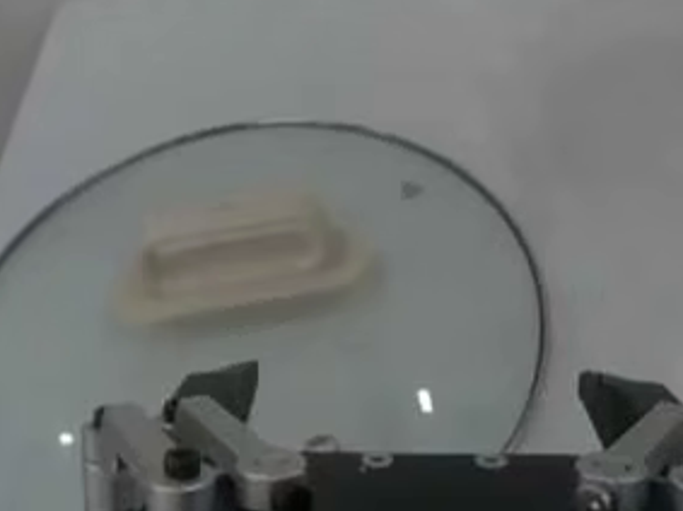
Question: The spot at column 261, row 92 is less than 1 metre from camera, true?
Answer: yes

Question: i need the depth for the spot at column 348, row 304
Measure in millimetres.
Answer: 379 millimetres

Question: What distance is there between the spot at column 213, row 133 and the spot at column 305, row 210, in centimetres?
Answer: 14.8 centimetres

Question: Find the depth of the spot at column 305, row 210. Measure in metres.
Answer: 0.348 metres

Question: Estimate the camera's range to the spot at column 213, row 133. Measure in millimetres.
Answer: 472 millimetres

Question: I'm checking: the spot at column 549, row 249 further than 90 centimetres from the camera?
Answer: no

